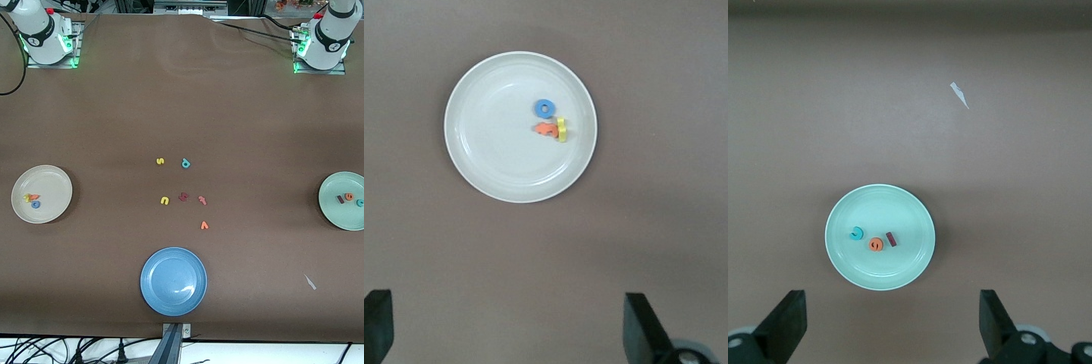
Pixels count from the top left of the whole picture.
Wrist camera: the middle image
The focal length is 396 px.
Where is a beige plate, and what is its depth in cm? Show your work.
Location: (489, 135)
Opposite edges: (444, 127), (598, 127)
Size in pixels = 598 - 444 = 154 px
True size ≈ 20.0 cm
Depth = focal length · true size / size in pixels = 396 · 20.0 / 154 = 51.4 cm
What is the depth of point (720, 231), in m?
0.557
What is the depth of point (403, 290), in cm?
58.8
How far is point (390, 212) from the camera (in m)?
0.565
